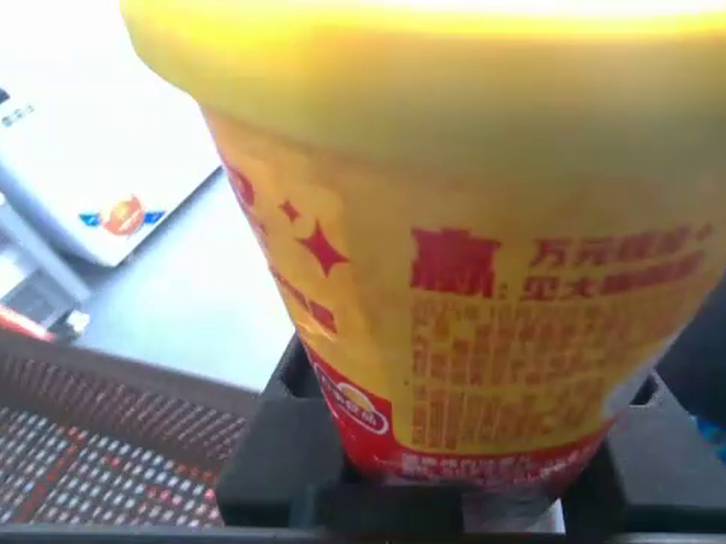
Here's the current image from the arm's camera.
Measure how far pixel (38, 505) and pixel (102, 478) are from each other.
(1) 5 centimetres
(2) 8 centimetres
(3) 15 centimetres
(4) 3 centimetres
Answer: (1) 5 centimetres
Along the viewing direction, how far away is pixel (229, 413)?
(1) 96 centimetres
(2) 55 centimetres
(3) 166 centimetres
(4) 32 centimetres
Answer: (4) 32 centimetres
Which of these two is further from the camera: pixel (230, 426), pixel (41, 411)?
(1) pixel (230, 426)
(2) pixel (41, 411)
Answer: (2) pixel (41, 411)
